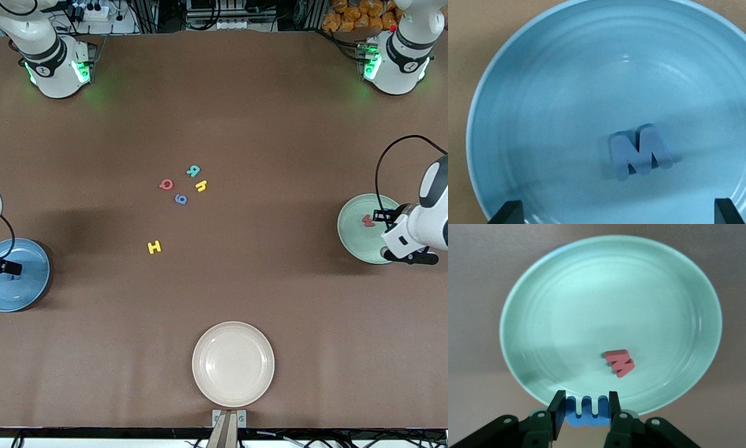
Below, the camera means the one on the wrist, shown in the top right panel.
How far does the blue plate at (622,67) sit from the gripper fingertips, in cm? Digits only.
8.1
